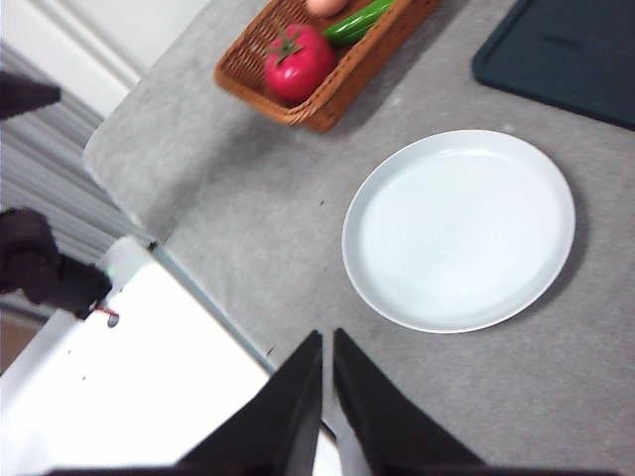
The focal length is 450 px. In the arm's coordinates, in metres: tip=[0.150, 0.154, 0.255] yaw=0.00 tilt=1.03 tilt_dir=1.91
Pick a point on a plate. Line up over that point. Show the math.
Plate: at (457, 235)
Spot straight below the gripper: (492, 451)
Offset right in the picture: about 0.005 m (as if seen from straight overhead; perspective puts the point's pixel left of the landing spot)
Offset up in the picture: about 0.162 m
Picture right, in the arm's axes = (cos(yaw), sin(yaw)) = (cos(0.00), sin(0.00)) = (1.000, 0.000)
Picture up, in the arm's axes = (-sin(yaw), cos(yaw)) = (0.000, 1.000)
Move = offset right * picture right + offset up * picture up = 0.005 * (1.000, 0.000) + 0.162 * (0.000, 1.000) = (0.005, 0.162) m
Goal = tip + move = (0.150, 0.154) + (0.005, 0.162) = (0.155, 0.316) m
Distance to move = sqrt(0.005^2 + 0.162^2) = 0.162 m
Already lined up (within 0.02 m)? 0.162 >= 0.02, so no
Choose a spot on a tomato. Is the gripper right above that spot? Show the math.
Tomato: at (301, 57)
Spot straight below the gripper: (492, 451)
Offset right in the picture: about -0.111 m
Offset up in the picture: about 0.379 m
Picture right, in the arm's axes = (cos(yaw), sin(yaw)) = (cos(0.00), sin(0.00)) = (1.000, 0.000)
Picture up, in the arm's axes = (-sin(yaw), cos(yaw)) = (0.000, 1.000)
Move = offset right * picture right + offset up * picture up = -0.111 * (1.000, 0.000) + 0.379 * (0.000, 1.000) = (-0.111, 0.379) m
Goal = tip + move = (0.150, 0.154) + (-0.111, 0.379) = (0.039, 0.533) m
Distance to move = sqrt((-0.111)^2 + 0.379^2) = 0.395 m
Lined up (within 0.02 m)? 0.395 >= 0.02, so no
